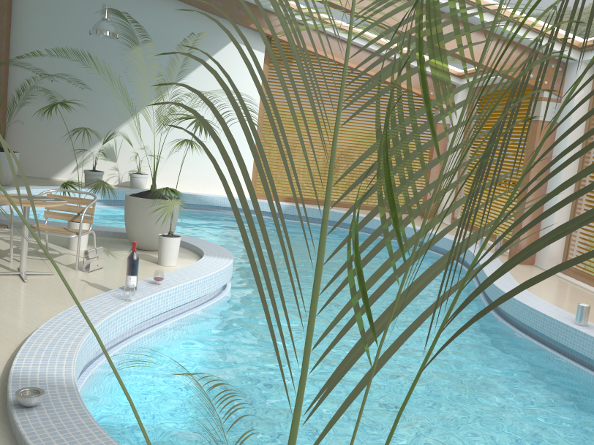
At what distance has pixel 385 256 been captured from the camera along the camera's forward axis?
10.9 meters

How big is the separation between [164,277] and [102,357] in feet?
4.78

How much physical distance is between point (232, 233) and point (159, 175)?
3.88 meters

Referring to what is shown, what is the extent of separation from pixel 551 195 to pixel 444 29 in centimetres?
943

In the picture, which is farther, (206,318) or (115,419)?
(206,318)

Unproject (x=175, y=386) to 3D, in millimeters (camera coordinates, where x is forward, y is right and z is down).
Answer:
(4569, -853, 1155)

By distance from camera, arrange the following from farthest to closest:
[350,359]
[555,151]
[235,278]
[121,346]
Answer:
[555,151], [235,278], [121,346], [350,359]

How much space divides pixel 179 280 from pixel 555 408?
345 cm

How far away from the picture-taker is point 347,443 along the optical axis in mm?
3992

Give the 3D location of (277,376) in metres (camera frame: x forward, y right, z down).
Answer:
(4.96, -0.15, 1.18)

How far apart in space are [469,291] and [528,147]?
264cm

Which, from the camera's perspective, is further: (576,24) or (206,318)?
(206,318)

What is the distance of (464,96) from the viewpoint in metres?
14.2

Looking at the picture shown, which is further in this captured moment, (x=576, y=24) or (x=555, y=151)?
(x=555, y=151)

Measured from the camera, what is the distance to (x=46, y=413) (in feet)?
10.6

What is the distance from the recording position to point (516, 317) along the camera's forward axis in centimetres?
707

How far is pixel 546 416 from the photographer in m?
4.78

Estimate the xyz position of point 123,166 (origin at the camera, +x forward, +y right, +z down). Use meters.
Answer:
(14.41, -3.85, -1.24)

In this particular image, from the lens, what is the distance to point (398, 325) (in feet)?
22.2

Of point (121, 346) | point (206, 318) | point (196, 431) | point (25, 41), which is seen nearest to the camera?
point (196, 431)

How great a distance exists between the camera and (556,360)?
616 cm

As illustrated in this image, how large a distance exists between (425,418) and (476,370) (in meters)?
1.29

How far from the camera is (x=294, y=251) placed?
10309 millimetres
